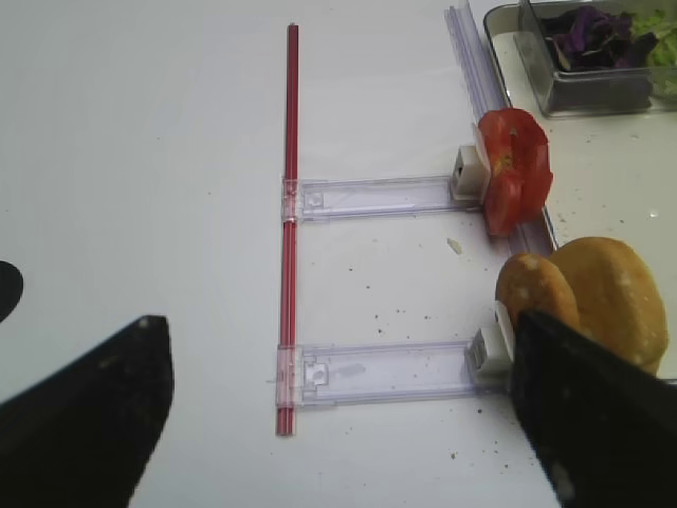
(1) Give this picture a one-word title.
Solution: Ingredients
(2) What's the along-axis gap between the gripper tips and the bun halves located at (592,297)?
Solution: I'd say 12.6 cm.
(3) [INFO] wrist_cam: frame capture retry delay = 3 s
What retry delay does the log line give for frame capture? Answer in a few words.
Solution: 3 s
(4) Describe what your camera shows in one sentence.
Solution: A white tabletop holds clear plastic strips and a long red strip, with red tomato-like pieces, rounded golden-brown bread-like pieces and a clear container of purple and green leaves on the right.
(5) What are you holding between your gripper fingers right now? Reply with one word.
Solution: Nothing
